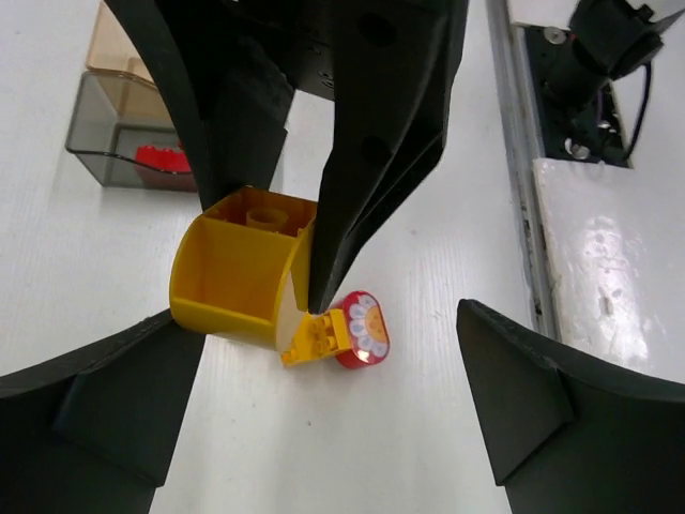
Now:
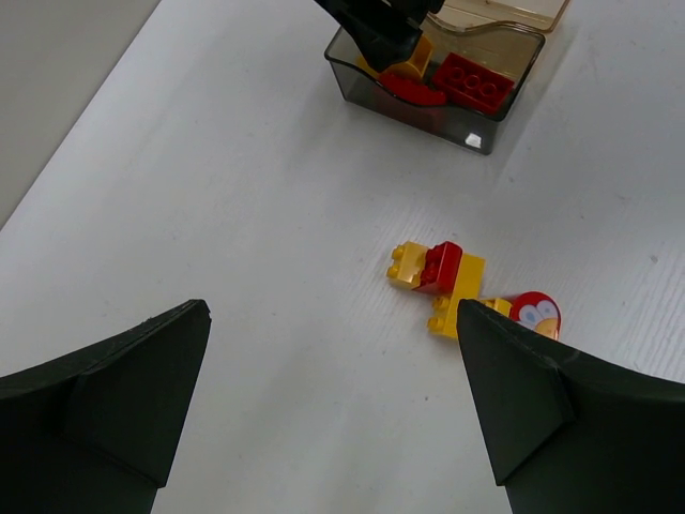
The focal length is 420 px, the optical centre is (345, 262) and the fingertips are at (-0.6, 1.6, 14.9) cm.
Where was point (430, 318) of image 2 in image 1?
[282, 353]
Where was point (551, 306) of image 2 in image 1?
[369, 298]
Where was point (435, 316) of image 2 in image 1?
[286, 349]
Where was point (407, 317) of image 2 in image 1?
[260, 363]
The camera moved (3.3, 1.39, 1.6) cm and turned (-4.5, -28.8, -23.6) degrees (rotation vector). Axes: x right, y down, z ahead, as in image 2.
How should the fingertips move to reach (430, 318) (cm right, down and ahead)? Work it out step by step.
In image 1: (282, 353)
Lens distortion: small
Without the rotation = (282, 353) rotated by (4.5, 28.8, 23.6) degrees = (467, 333)
Shift in x = 467 - 430 = 37 px
Pixels from centre = 467 - 345 = 122 px
Depth = (focal length * move right - pixels from centre * move ahead) / shift = (420 * 3.3 - 122 * 1.6) / 37 = (1386 - 195.2) / 37 = 1190.8 / 37 = 32.2 cm
Right of the camera = (x - centre x) * depth / focal length = (430 - 345) * 32.2 / 420 = 6.5 cm
Down from the camera = (y - centre y) * depth / focal length = (318 - 262) * 32.2 / 420 = 4.3 cm
From the fingertips = (right, down, depth) - fingertips = (6.5, 4.3, 32.2) - (-0.6, 1.6, 14.9) = (7.1, 2.7, 17.3) cm
Between the fingers? no
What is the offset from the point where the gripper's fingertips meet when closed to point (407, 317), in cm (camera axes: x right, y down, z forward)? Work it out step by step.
In image 1: (260, 363)
Lens distortion: small
Without the rotation = (260, 363) rotated by (4.5, 28.8, 23.6) degrees = (443, 331)
Shift in x = 443 - 407 = 36 px
Pixels from centre = 443 - 345 = 98 px
Depth = (focal length * move right - pixels from centre * move ahead) / shift = (420 * 3.3 - 98 * 1.6) / 36 = (1386 - 156.8) / 36 = 1229.2 / 36 = 34.1 cm
Right of the camera = (x - centre x) * depth / focal length = (407 - 345) * 34.1 / 420 = 5.0 cm
Down from the camera = (y - centre y) * depth / focal length = (317 - 262) * 34.1 / 420 = 4.5 cm
From the fingertips = (right, down, depth) - fingertips = (5.0, 4.5, 34.1) - (-0.6, 1.6, 14.9) = (5.6, 2.9, 19.2) cm
Between the fingers? no
